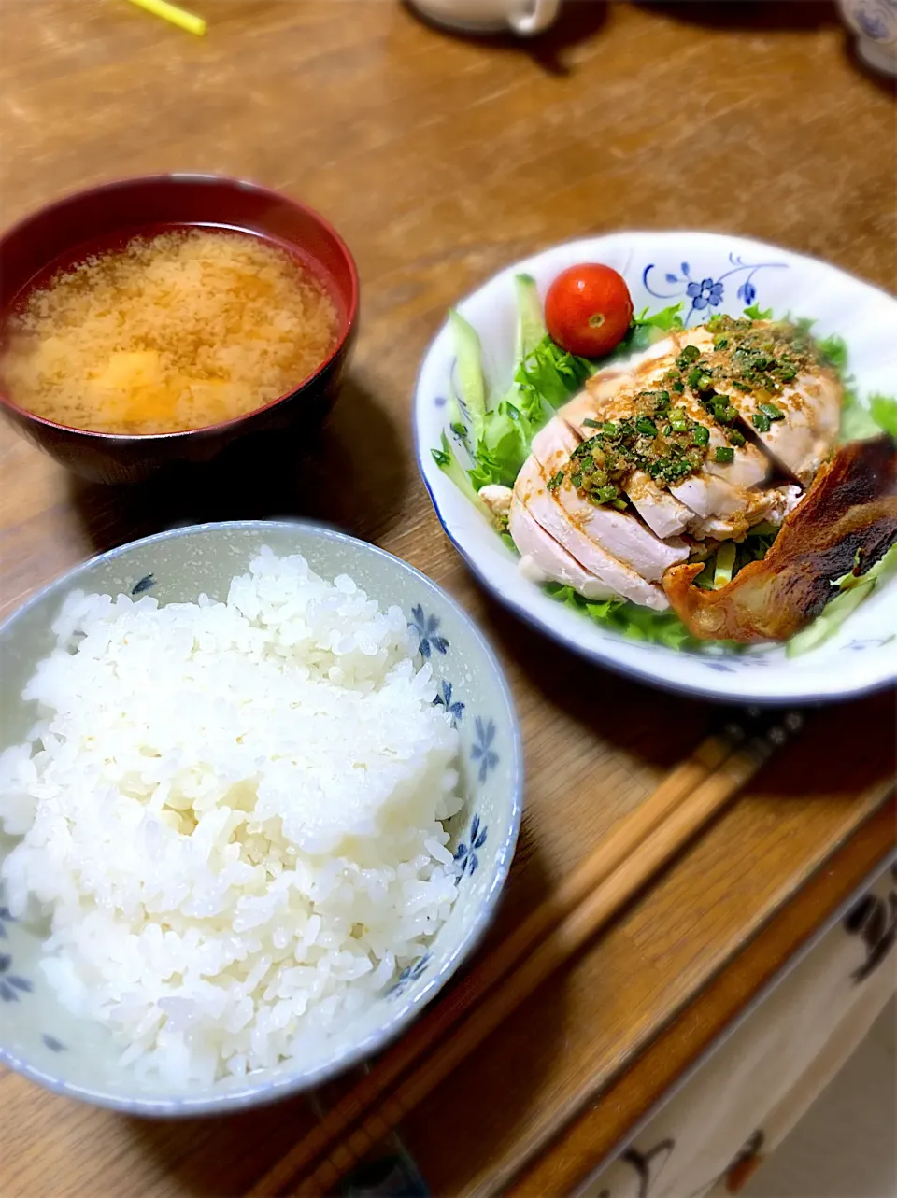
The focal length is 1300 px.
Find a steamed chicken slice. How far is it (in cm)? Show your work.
Pixel: (698, 489)
Opposite edges: (597, 376), (744, 529)
Span in pixels = sqrt((744 - 597)**2 + (529 - 376)**2) = 212 px
Physical span ~ 6.0 cm
Distance from the camera = focal length * physical span / span in pixels = 1300 * 6.0 / 212 = 36.8 cm
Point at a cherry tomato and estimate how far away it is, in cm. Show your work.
Pixel: (588, 309)
Opposite edges: (582, 356), (595, 262)
Span in pixels = sqrt((595 - 582)**2 + (356 - 262)**2) = 95 px
Physical span ~ 2.9 cm
Distance from the camera = focal length * physical span / span in pixels = 1300 * 2.9 / 95 = 39.7 cm
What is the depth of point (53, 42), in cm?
51.5
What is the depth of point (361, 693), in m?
0.312
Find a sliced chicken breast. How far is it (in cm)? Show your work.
Pixel: (795, 409)
Opposite edges: (696, 329), (830, 452)
Span in pixels = sqrt((830 - 696)**2 + (452 - 329)**2) = 182 px
Physical span ~ 5.3 cm
Distance from the camera = focal length * physical span / span in pixels = 1300 * 5.3 / 182 = 37.9 cm
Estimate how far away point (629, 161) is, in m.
0.497
